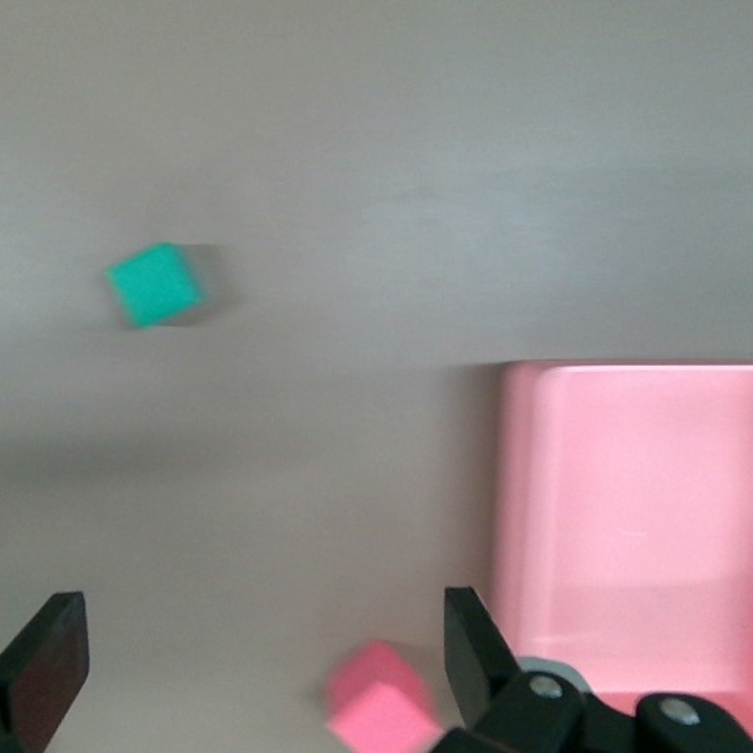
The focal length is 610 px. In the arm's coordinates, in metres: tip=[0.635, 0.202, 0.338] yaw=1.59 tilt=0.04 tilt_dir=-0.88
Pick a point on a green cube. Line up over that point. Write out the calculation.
Green cube: at (154, 283)
Where the gripper would land: (302, 393)
Error right in the image ≈ -0.103 m
Error up in the image ≈ 0.090 m
Image right, in the arm's axes = (cos(yaw), sin(yaw)) = (cos(1.59), sin(1.59)) = (-0.019, 1.000)
Image up, in the arm's axes = (-sin(yaw), cos(yaw)) = (-1.000, -0.019)
Move = error right * image right + error up * image up = -0.103 * (-0.019, 1.000) + 0.090 * (-1.000, -0.019) = (-0.088, -0.105) m
Target = tip + move = (0.635, 0.202) + (-0.088, -0.105) = (0.547, 0.097) m
Length of the move = sqrt((-0.088)^2 + (-0.105)^2) = 0.137 m
Already lined up (within 0.02 m)? 0.137 >= 0.02, so no
